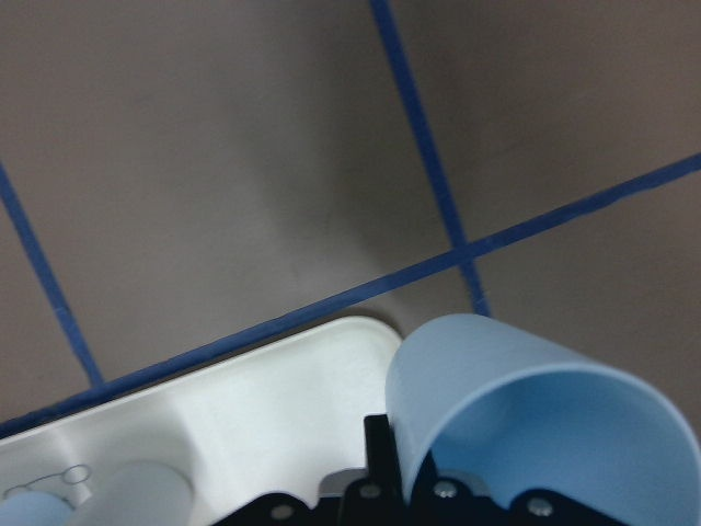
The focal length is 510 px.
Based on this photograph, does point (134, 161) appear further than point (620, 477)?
Yes

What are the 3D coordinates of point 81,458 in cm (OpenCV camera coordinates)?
(-17.9, 12.7, 33.3)

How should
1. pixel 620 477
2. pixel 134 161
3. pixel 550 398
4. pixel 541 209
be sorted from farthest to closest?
1. pixel 541 209
2. pixel 134 161
3. pixel 550 398
4. pixel 620 477

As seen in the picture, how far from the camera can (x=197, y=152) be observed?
0.309 m

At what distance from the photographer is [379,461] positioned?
5.07 inches

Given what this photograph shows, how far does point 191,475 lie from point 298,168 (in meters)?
0.216

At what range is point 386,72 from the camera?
0.309 meters

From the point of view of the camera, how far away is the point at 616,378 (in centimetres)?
15.0

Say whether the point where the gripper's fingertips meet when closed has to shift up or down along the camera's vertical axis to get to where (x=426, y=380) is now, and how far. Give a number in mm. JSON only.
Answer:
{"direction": "up", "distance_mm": 24}

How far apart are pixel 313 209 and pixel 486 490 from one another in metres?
0.224

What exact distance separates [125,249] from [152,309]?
4.1 centimetres

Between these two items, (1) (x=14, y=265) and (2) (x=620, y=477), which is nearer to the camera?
(2) (x=620, y=477)

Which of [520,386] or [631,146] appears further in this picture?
[631,146]

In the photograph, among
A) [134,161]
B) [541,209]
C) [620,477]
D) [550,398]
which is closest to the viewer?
[620,477]

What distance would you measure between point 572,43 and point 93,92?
0.956 feet

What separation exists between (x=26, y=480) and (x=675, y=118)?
484 millimetres

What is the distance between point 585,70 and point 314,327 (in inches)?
9.26

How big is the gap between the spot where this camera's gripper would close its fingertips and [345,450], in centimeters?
19.7

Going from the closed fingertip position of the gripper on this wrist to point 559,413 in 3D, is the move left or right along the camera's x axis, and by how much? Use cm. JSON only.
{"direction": "right", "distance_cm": 5.9}

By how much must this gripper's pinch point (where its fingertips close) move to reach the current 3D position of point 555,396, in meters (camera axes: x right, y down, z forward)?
(0.059, -0.011, 0.018)

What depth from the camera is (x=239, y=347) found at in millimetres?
330

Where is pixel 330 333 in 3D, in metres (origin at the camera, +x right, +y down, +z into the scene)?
(-0.015, 0.045, 0.330)

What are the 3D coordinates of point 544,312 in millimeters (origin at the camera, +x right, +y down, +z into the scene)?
(129, 32, 341)

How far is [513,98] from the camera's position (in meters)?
0.317

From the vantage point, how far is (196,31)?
0.978ft

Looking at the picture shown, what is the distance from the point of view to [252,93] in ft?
1.004

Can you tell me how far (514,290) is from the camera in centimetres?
33.7
